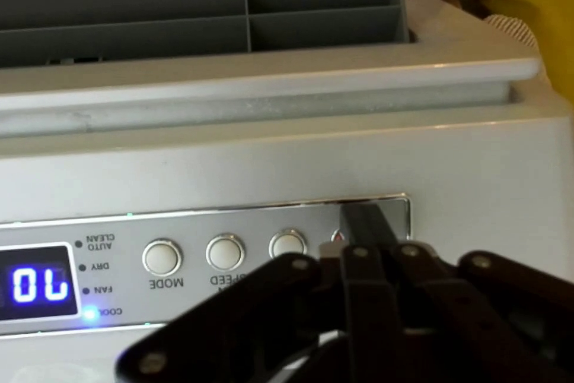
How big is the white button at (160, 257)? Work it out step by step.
Actual size ≈ 1.5 cm
Opposite edges: (143, 257), (181, 257)
Size in the image = 181 − 143 = 38 px
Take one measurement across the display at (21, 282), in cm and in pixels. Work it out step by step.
Actual size ≈ 3.1 cm
Opposite edges: (19, 246), (24, 319)
Size in the image = √((24 − 19)² + (319 − 246)²) = 73 px
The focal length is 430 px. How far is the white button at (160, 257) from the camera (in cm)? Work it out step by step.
Depth = focal length × actual size / size in the image = 430 × 1.5 / 38 = 17.0 cm
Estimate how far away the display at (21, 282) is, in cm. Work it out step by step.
Depth = focal length × actual size / size in the image = 430 × 3.1 / 73 = 18.3 cm
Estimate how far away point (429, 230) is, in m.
0.183
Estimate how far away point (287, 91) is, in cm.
17.7
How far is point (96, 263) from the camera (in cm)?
17.8
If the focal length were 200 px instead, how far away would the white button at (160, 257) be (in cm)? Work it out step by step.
Depth = focal length × actual size / size in the image = 200 × 1.5 / 38 = 7.9 cm
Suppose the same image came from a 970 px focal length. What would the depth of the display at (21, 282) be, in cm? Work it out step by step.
Depth = focal length × actual size / size in the image = 970 × 3.1 / 73 = 41.2 cm
